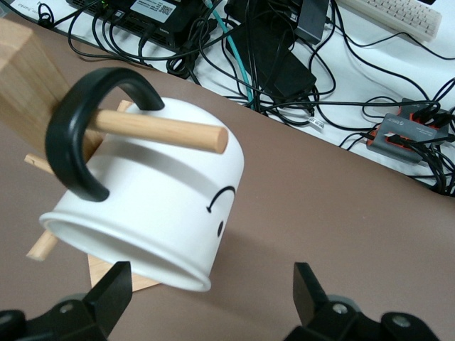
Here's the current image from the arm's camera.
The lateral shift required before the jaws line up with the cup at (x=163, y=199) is 2.0 cm to the left.
